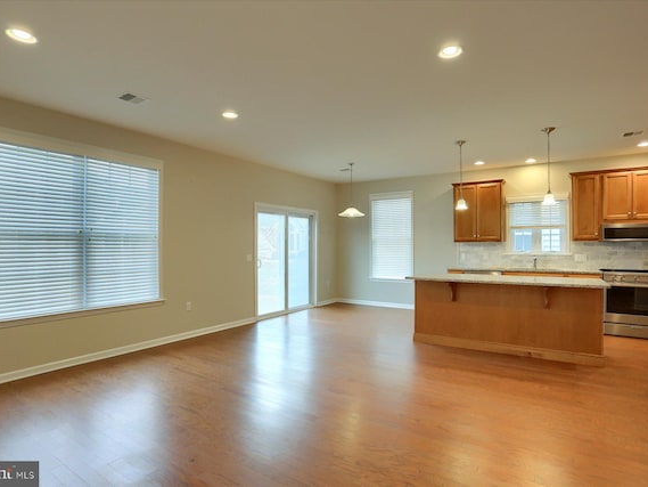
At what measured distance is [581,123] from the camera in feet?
14.1

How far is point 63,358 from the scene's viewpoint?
13.2 feet

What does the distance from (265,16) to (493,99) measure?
237 centimetres

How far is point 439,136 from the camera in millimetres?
4830

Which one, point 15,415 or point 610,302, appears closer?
point 15,415

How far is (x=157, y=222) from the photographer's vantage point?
194 inches

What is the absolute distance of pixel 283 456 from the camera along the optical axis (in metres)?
2.33

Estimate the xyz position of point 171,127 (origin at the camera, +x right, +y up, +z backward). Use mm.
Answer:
(-1806, 1374, -4487)

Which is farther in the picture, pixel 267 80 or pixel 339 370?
pixel 339 370

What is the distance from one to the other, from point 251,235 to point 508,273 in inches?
169

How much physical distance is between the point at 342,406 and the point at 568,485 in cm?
154

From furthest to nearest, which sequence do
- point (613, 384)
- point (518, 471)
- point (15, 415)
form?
1. point (613, 384)
2. point (15, 415)
3. point (518, 471)

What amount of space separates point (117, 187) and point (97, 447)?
305cm

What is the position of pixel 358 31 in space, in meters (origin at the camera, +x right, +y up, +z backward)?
(0.22, 1.38, -2.47)

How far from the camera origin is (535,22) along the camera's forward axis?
2.36m

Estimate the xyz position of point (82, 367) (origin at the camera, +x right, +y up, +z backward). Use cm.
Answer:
(-255, -131, -400)

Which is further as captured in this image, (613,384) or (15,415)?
(613,384)

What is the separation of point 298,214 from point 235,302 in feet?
7.40

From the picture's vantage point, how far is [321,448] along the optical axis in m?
2.42

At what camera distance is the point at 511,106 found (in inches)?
150

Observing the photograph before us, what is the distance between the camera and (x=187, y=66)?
298 cm

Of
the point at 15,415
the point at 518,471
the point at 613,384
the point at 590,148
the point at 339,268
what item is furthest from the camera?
the point at 339,268

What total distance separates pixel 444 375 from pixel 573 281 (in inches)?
75.0
